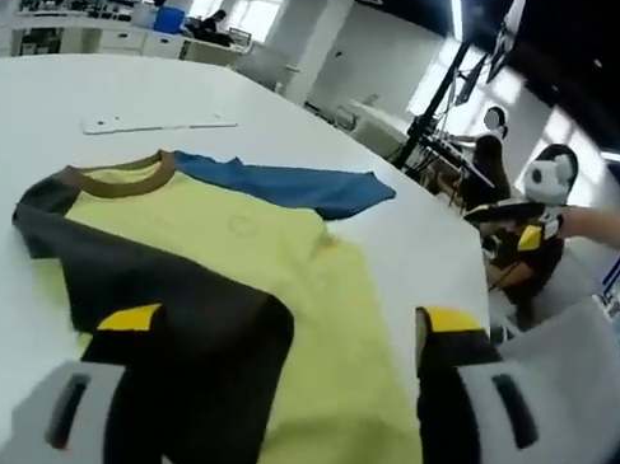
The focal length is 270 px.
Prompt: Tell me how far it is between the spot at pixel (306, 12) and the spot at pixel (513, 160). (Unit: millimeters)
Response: 4135

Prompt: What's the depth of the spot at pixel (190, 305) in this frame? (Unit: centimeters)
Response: 14.7

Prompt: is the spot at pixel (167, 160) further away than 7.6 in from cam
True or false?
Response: true

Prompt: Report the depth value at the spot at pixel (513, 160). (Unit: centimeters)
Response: 342.3

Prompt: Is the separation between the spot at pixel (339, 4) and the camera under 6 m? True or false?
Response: true

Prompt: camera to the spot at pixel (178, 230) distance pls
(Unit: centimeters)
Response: 21.6

